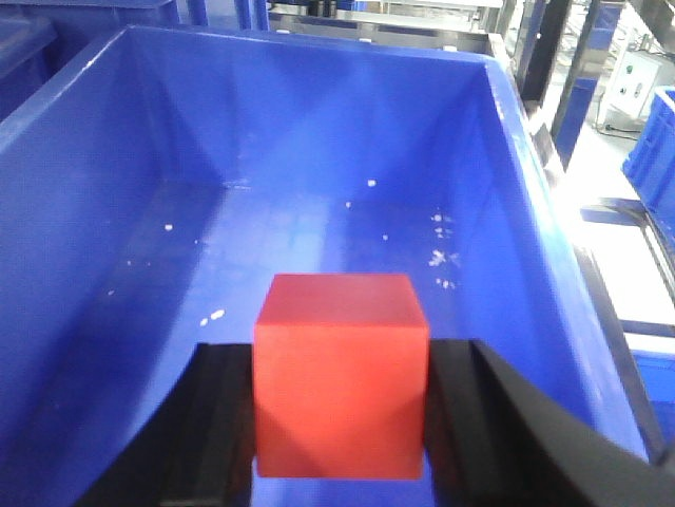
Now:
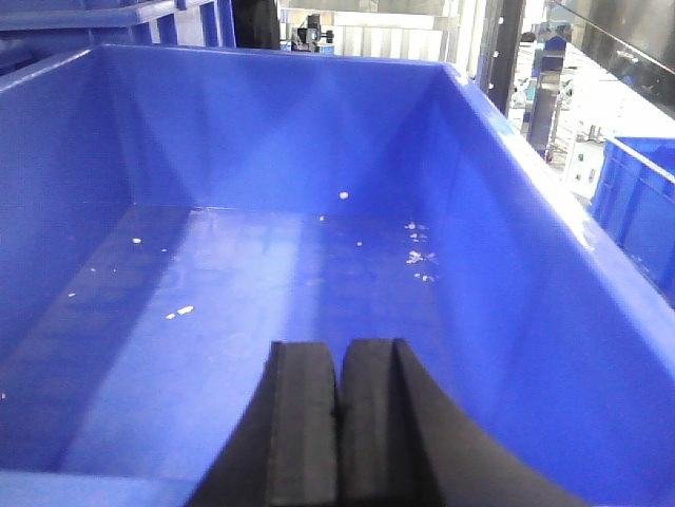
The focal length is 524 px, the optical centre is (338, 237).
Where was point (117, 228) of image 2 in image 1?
[150, 210]
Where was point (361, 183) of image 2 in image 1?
[390, 173]
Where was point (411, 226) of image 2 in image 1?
[437, 218]
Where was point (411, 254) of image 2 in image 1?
[435, 253]
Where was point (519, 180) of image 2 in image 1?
[548, 278]
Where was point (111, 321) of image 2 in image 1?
[148, 326]
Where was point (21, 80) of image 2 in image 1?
[51, 100]
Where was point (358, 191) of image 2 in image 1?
[386, 180]
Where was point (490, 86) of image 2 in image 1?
[538, 37]
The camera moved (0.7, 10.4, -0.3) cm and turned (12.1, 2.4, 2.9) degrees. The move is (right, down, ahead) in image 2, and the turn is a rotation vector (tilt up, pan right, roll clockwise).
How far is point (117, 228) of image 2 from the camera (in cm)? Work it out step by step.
Same point in image 1: (150, 210)
Lens distortion: small
Without the rotation = (150, 210) rotated by (-12.1, -2.4, -2.9) degrees = (124, 332)
Parallax in y = 332 - 228 = 104 px
Pixels from centre = 332 - 237 = 95 px
Depth = (focal length · move down - pixels from centre · move ahead) / parallax = (524 · 10.4 - 95 · (-0.3)) / 104 = (5449.6 - (-28.5)) / 104 = 5478.1 / 104 = 52.7 cm
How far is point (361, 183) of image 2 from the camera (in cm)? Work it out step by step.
Same point in image 1: (390, 173)
Lens distortion: small
Without the rotation = (390, 173) rotated by (-12.1, -2.4, -2.9) degrees = (367, 282)
Parallax in y = 282 - 183 = 99 px
Pixels from centre = 282 - 237 = 45 px
Depth = (focal length · move down - pixels from centre · move ahead) / parallax = (524 · 10.4 - 45 · (-0.3)) / 99 = (5449.6 - (-13.5)) / 99 = 5463.1 / 99 = 55.2 cm
